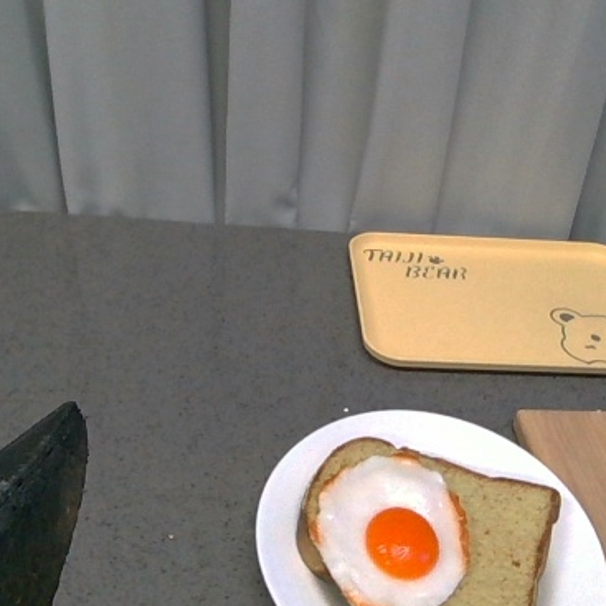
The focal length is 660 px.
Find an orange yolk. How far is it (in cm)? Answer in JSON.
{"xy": [402, 537], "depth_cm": 34.6}
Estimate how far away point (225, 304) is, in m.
0.628
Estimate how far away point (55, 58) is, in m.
0.666
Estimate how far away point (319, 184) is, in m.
0.736
